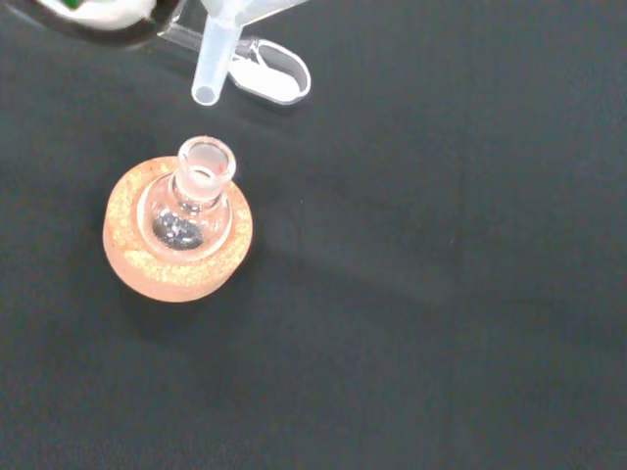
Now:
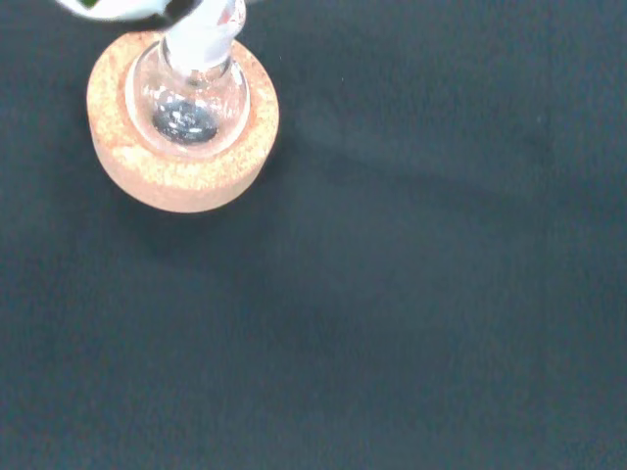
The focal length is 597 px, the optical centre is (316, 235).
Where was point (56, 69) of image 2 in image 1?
[79, 184]
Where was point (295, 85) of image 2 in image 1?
[264, 205]
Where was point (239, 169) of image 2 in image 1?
[219, 272]
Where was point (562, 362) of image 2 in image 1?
[465, 439]
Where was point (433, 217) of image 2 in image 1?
[367, 315]
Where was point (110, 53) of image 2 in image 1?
[127, 178]
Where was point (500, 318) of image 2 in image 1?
[417, 400]
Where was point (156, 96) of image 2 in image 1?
[161, 214]
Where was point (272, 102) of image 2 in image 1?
[248, 221]
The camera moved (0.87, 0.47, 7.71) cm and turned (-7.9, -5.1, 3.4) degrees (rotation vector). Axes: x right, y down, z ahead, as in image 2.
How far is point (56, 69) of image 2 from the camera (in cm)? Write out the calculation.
Same point in image 1: (79, 184)
Lens distortion: small
Without the rotation = (79, 184) rotated by (7.9, 5.1, -3.4) degrees = (130, 115)
Parallax in x = 130 - 56 = 74 px
Pixels from centre = 130 - 316 = -186 px
Depth = (focal length · move right - pixels from centre · move ahead) / parallax = (597 · 0.87 - (-186) · 7.71) / 74 = (519.39 - (-1434.06)) / 74 = 1953.45 / 74 = 26.4 cm
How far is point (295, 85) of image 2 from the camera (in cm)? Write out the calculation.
Same point in image 1: (264, 205)
Lens distortion: small
Without the rotation = (264, 205) rotated by (7.9, 5.1, -3.4) degrees = (313, 123)
Parallax in y = 123 - 85 = 38 px
Pixels from centre = 123 - 235 = -112 px
Depth = (focal length · move down - pixels from centre · move ahead) / parallax = (597 · 0.47 - (-112) · 7.71) / 38 = (280.59 - (-863.52)) / 38 = 1144.11 / 38 = 30.1 cm
